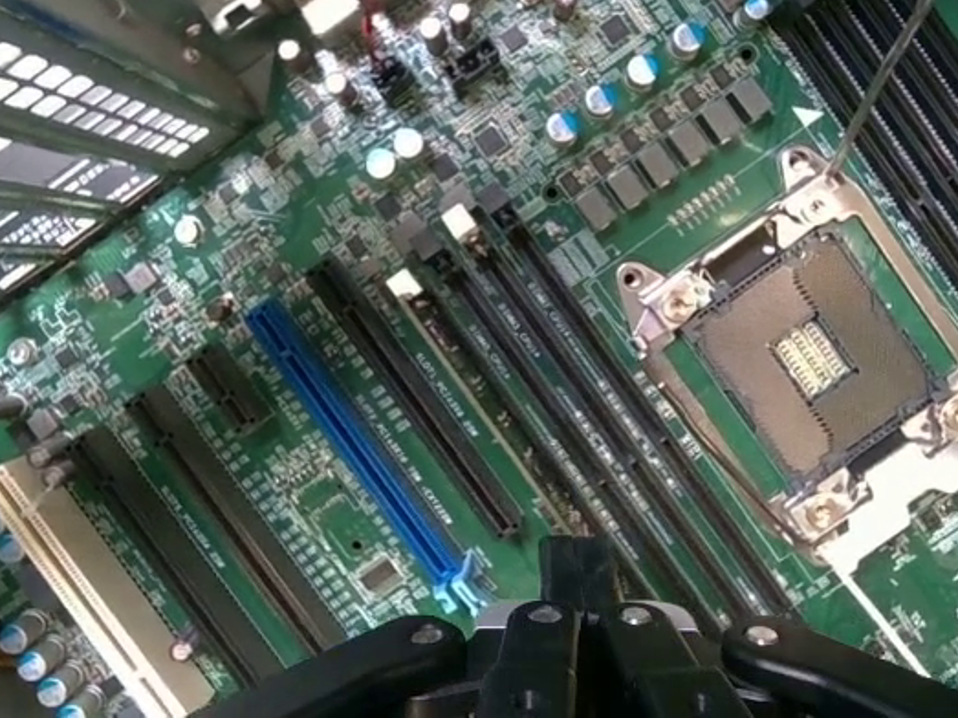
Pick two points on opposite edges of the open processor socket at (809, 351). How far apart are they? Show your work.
Real span ≈ 8.5 cm
Edges: (731, 241), (915, 500)
Span in pixels = √((915 - 731)² + (500 - 241)²) = 318 px
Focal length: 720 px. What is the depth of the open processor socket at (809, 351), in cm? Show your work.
Distance = focal length × real span / span in pixels = 720 × 8.5 / 318 = 19.2 cm
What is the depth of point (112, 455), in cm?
19.6
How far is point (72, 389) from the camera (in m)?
0.203
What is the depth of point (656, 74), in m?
0.192
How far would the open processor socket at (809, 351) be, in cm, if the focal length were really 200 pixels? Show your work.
Distance = focal length × real span / span in pixels = 200 × 8.5 / 318 = 5.3 cm
